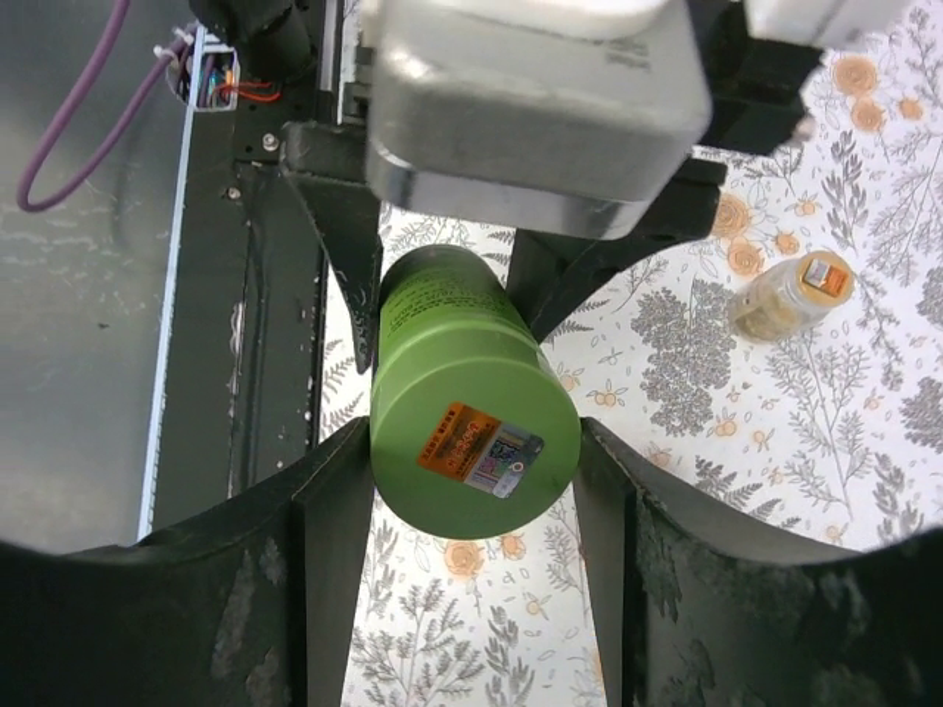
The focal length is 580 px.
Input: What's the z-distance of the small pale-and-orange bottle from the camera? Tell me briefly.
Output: From the lens, the small pale-and-orange bottle is about 38.4 cm away.
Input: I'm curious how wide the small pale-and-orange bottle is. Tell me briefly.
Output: For the small pale-and-orange bottle, the width is 4.9 cm.
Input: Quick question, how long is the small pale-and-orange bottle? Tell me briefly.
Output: The longest side of the small pale-and-orange bottle is approximately 9.9 cm.
